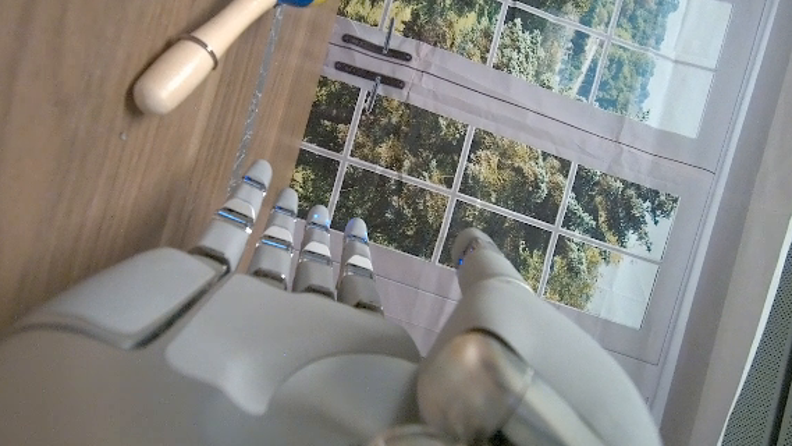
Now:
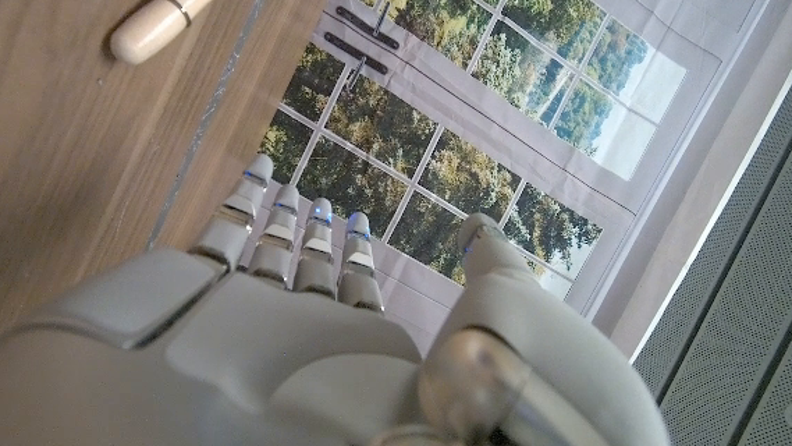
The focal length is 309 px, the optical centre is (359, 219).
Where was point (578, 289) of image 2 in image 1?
[667, 270]
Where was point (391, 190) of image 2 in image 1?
[432, 204]
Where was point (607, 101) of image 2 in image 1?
[648, 58]
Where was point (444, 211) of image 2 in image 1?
[494, 215]
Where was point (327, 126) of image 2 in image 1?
[353, 153]
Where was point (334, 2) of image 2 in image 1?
[339, 31]
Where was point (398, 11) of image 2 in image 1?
[405, 24]
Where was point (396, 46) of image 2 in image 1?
[408, 58]
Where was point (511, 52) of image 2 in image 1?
[530, 34]
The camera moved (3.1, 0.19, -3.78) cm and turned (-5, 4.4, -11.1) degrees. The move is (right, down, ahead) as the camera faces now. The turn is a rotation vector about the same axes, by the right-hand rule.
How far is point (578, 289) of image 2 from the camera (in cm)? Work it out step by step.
In image 1: (667, 270)
Lens distortion: small
Corrected for the turn = (667, 270) rotated by (5, -4.4, 11.1) degrees = (607, 291)
Parallax in x = 607 - 578 = 29 px
Pixels from centre = 607 - 359 = 248 px
Depth = (focal length · move right - pixels from centre · move ahead) / parallax = (309 · 3.1 - 248 · (-3.78)) / 29 = (957.9 - (-937.44)) / 29 = 1895.34 / 29 = 65.4 cm
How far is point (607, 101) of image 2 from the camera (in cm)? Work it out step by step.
In image 1: (648, 58)
Lens distortion: small, but non-square pixels can throw off triangulation
Depth ≈ 61.2 cm
